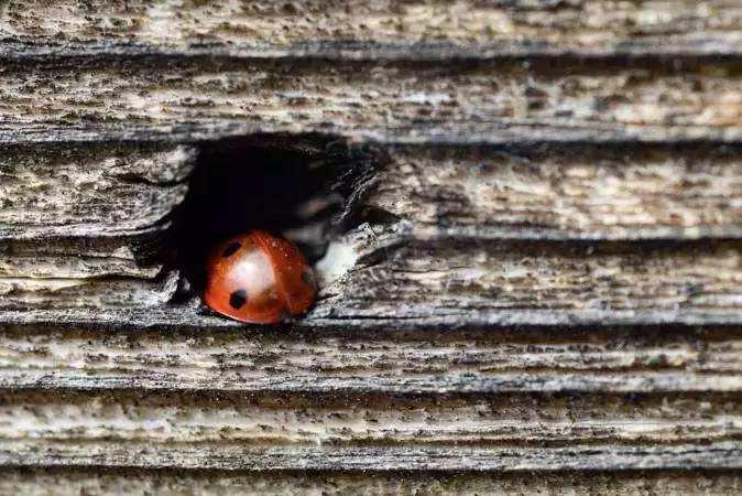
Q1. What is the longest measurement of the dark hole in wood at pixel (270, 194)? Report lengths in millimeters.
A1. I'd put the dark hole in wood at pixel (270, 194) at 11 millimeters.

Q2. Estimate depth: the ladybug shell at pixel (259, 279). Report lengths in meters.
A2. Estimated at 0.061 meters.

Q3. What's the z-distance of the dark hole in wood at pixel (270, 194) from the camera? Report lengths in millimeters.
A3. It's about 61 millimeters away.

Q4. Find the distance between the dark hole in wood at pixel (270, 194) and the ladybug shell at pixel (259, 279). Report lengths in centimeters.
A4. I'd say 0.4 centimeters.

